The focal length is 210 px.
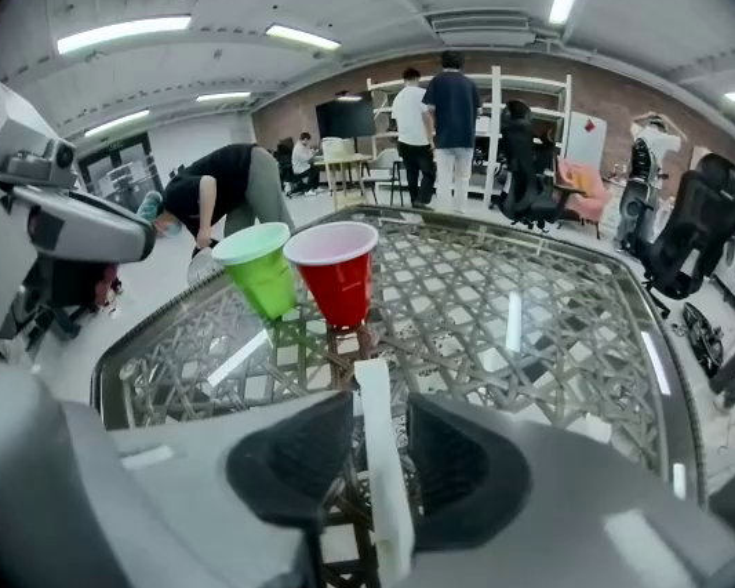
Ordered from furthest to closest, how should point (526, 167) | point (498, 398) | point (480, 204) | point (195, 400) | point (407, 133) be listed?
point (480, 204)
point (407, 133)
point (526, 167)
point (195, 400)
point (498, 398)

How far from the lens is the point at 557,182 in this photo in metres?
1.896

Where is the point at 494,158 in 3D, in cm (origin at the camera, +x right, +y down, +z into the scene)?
(179.5, -194.6, 234.4)

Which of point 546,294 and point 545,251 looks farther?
point 545,251

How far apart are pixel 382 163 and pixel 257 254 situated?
2870mm

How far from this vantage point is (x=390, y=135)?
3.028 m

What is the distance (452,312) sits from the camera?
208 mm

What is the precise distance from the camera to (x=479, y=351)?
0.165 metres

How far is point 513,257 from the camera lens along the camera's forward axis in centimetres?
27.5

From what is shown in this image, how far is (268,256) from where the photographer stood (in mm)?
162

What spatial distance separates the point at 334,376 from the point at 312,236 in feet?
0.402

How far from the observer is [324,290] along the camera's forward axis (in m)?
0.165

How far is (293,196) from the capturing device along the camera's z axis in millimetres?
4226

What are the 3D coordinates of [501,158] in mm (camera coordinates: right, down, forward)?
(1930, -1984, 2355)

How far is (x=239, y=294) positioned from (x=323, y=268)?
210 mm

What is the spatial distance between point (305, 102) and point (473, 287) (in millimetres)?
5802

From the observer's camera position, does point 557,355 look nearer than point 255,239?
Yes
